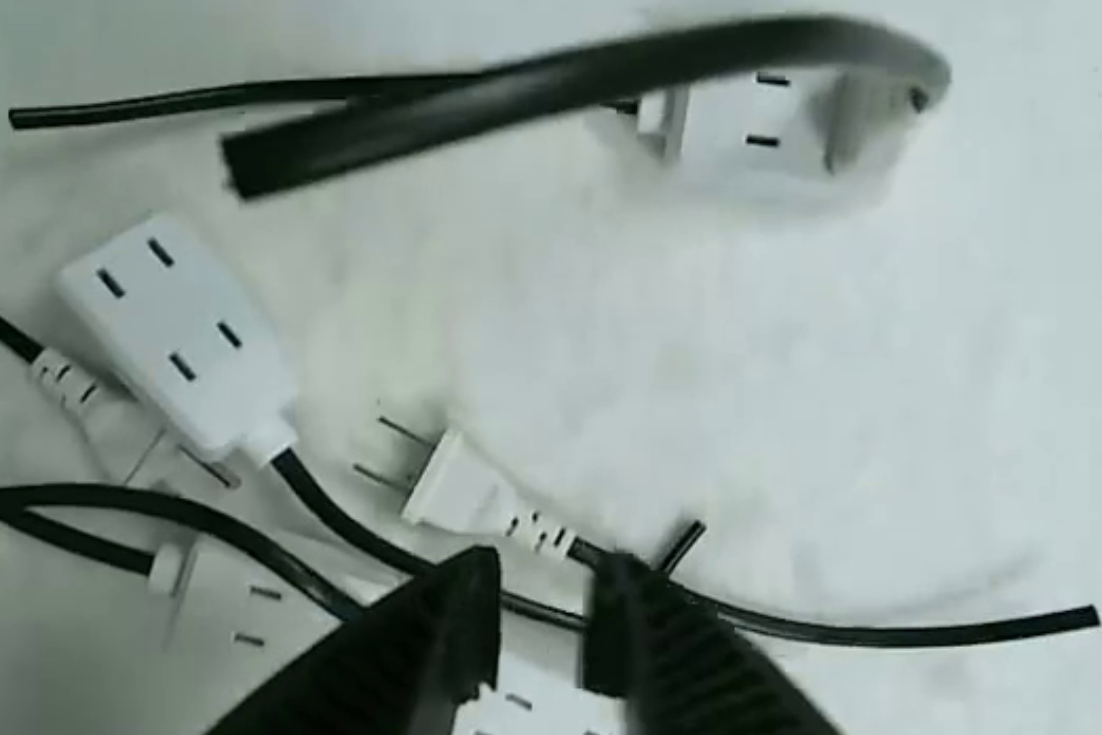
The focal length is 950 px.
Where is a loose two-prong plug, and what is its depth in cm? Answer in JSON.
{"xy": [448, 486], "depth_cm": 21.9}
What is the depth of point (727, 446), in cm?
23.0
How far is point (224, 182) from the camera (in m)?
0.217
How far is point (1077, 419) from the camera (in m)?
0.229
